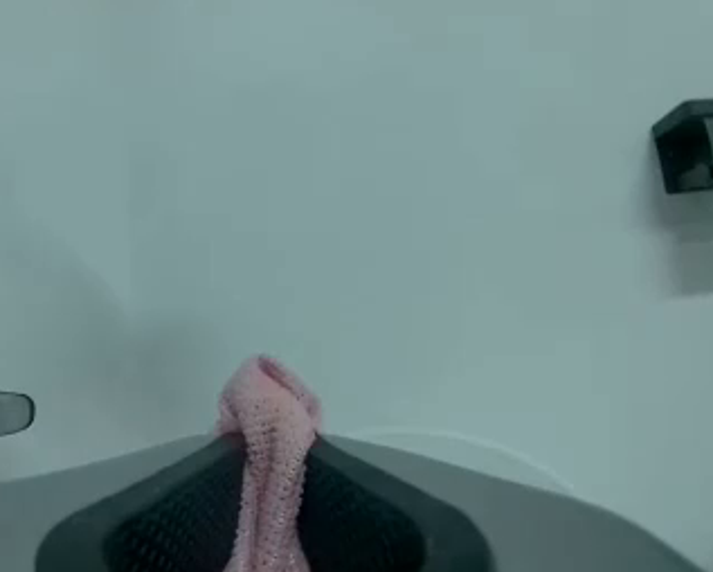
<question>What's the z-distance of the pink cloth at (253, 557) from the camera in mm? A rough figure will do. Tell me briefly.</question>
<answer>Its depth is about 89mm.</answer>
<question>Say which is more distant from the camera: pixel (147, 296) or pixel (511, 52). Tell me briefly.</question>
<answer>pixel (147, 296)</answer>
<question>Estimate depth: pixel (75, 424). [mm] A rough figure will do. Tell me briefly.</question>
<answer>Depth: 541mm.</answer>
<question>For this image, is pixel (158, 237) less than 400mm away from the camera? Reply YES or NO.</question>
<answer>NO</answer>
<question>If I'm looking through this camera, how far away is pixel (455, 377) in mm? A rough figure will do. Tell me briefly.</question>
<answer>530mm, roughly.</answer>
